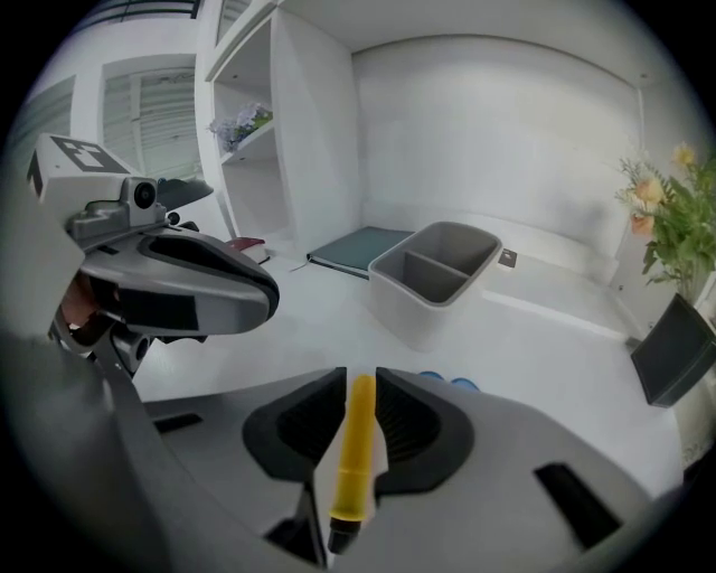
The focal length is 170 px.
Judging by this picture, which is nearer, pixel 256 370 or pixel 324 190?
pixel 256 370

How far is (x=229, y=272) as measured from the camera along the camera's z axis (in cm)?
8.6

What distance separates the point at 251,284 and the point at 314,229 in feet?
0.893

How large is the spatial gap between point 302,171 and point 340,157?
0.120m

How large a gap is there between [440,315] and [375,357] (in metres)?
0.076

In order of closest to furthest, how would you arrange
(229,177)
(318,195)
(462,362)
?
(462,362)
(318,195)
(229,177)

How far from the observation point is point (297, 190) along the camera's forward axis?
257 millimetres

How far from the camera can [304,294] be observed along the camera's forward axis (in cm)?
23.9

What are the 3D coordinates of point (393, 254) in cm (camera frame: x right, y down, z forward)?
(3.4, -3.4, 17.7)

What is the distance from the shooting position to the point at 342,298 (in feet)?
0.747

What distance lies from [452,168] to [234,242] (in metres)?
0.528

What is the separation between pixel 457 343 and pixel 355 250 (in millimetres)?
240

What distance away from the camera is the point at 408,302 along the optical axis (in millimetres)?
127

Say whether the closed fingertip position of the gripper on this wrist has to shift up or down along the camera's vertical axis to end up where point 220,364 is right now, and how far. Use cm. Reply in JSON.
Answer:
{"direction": "down", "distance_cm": 3.4}

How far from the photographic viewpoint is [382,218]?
0.431 meters

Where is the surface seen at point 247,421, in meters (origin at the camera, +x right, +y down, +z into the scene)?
(-0.036, 0.043, 0.039)

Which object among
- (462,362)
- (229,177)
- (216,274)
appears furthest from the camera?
(229,177)

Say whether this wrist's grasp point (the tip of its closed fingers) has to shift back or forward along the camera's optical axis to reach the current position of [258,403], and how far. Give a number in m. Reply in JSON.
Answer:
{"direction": "back", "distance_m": 0.055}

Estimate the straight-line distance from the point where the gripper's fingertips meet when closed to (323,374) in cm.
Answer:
1.9

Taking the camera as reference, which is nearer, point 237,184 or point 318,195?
point 318,195

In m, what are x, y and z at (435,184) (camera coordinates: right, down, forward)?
(0.171, -0.236, 0.336)

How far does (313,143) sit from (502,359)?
0.422 m

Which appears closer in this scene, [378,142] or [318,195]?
[318,195]

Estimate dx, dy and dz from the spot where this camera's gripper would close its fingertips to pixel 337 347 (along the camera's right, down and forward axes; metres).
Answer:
(-0.018, 0.009, 0.059)

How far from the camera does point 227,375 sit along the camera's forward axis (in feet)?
0.449

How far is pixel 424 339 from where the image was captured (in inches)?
5.38

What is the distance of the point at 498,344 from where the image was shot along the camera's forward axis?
14.7 centimetres
